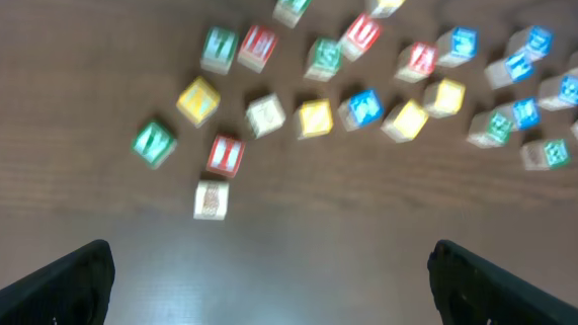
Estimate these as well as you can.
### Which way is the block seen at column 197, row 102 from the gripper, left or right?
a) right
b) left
b

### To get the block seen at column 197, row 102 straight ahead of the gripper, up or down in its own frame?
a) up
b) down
b

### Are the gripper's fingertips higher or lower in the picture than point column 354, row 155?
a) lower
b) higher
a

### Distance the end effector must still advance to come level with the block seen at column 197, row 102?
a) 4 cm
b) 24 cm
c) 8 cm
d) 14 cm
b

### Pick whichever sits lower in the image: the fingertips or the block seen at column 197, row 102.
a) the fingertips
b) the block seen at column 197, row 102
a

